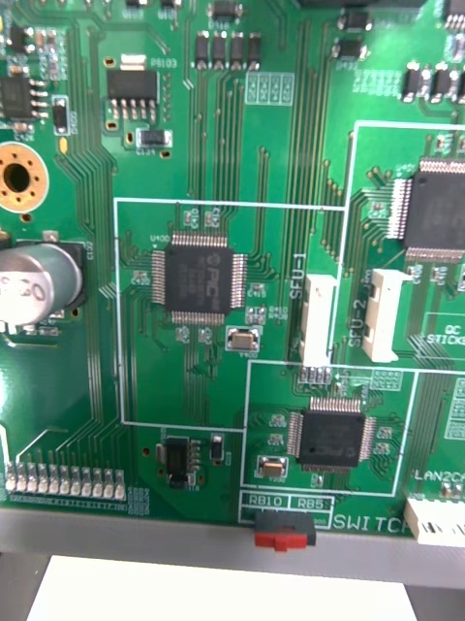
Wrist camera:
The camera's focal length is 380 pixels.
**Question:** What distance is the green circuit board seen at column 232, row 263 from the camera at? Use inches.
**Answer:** Its depth is about 2.2 inches.

